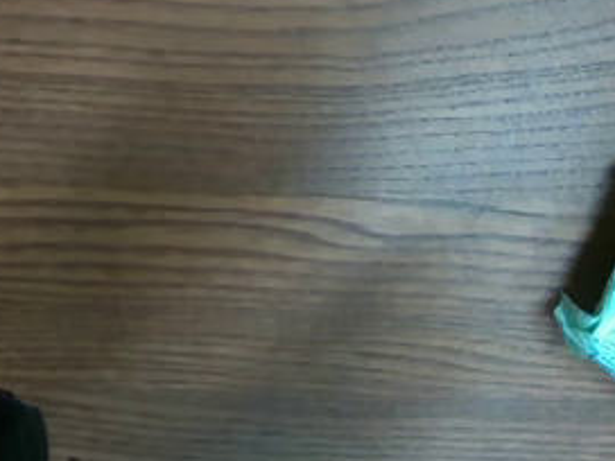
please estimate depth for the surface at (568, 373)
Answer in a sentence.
From the viewpoint of this photo, the surface at (568, 373) is 26.8 cm away.

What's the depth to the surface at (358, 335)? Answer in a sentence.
In camera coordinates, the surface at (358, 335) has a depth of 27.1 cm.

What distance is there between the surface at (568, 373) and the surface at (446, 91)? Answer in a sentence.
The surface at (446, 91) lies at a distance from the surface at (568, 373) of about 11.4 cm.

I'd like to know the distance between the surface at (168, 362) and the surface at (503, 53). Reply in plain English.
Straight-line distance, the surface at (168, 362) to the surface at (503, 53): 16.6 cm.

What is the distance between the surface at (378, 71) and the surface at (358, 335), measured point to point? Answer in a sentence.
The actual distance between the surface at (378, 71) and the surface at (358, 335) is close to 9.7 cm.

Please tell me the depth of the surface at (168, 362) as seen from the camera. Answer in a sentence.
In camera coordinates, the surface at (168, 362) has a depth of 27.6 cm.

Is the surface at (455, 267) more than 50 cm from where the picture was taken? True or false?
false

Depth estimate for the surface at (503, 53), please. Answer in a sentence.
The z-distance from the camera to the surface at (503, 53) is 26.0 cm.

